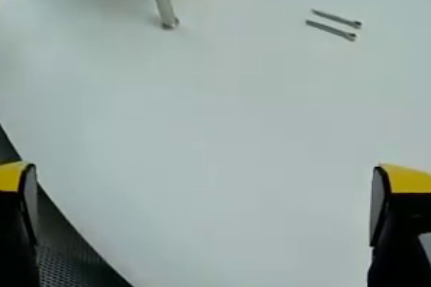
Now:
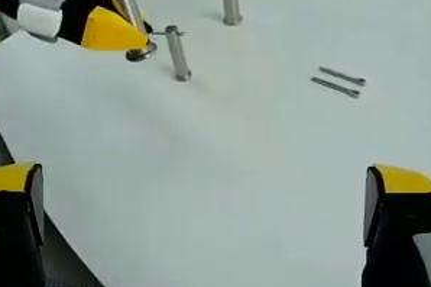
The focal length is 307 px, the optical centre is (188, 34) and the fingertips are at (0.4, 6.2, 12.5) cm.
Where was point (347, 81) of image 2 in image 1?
[343, 23]
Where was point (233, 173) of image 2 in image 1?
[226, 121]
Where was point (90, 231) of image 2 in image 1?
[82, 189]
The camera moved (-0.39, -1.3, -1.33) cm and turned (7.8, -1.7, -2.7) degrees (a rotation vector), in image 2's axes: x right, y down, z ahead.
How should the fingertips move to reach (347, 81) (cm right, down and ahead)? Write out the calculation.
In image 1: (343, 23)
Lens distortion: too large to triangulate
Depth by eye ≈ 27.6 cm
Right of the camera ≈ 15.9 cm
Down from the camera ≈ 4.7 cm
From the fingertips = (right, down, depth) − fingertips = (15.9, 4.7, 27.6) − (0.4, 6.2, 12.5) = (15.5, -1.5, 15.1) cm
Between the fingers? no
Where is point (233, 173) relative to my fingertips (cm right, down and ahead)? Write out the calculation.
In image 1: (226, 121)
Lens distortion: too large to triangulate
Depth by eye ≈ 22.2 cm
Right of the camera ≈ 3.5 cm
Down from the camera ≈ 10.9 cm
From the fingertips = (right, down, depth) − fingertips = (3.5, 10.9, 22.2) − (0.4, 6.2, 12.5) = (3.1, 4.7, 9.7) cm
Between the fingers? no
